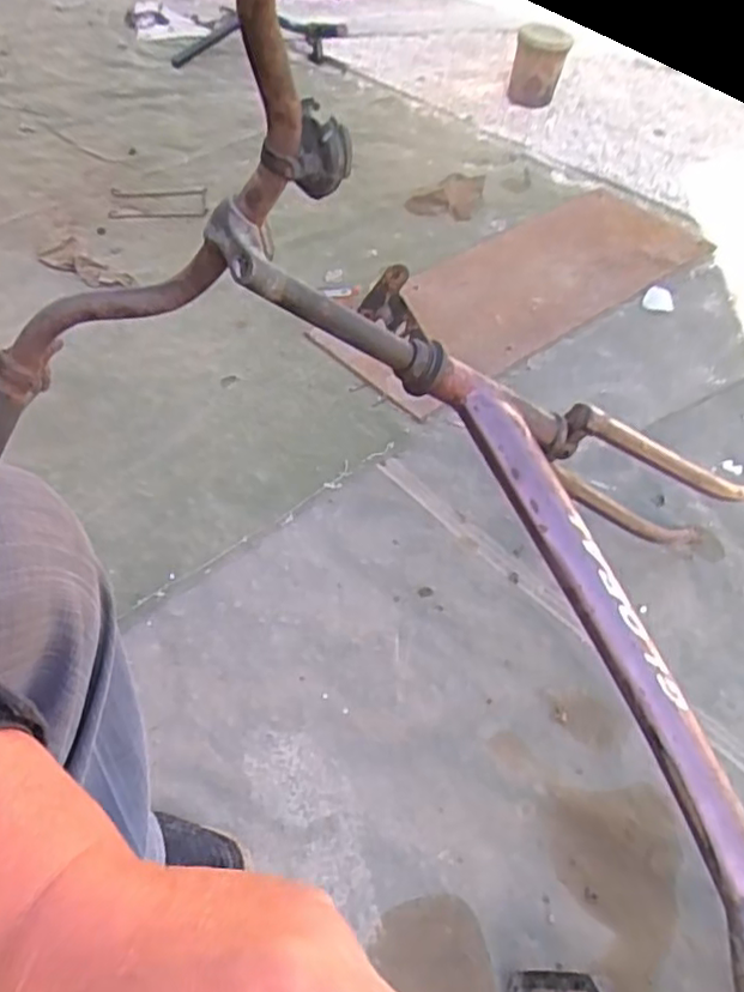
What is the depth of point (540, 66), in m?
1.307
